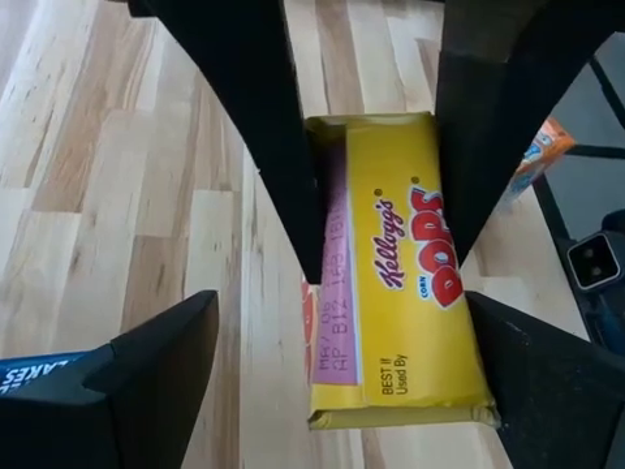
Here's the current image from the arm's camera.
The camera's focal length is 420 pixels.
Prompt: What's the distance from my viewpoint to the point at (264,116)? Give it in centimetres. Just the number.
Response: 8.0

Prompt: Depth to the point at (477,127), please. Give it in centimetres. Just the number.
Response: 8.5

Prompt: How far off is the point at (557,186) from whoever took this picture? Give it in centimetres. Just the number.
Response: 179.3

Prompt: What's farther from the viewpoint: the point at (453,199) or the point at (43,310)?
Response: point at (43,310)

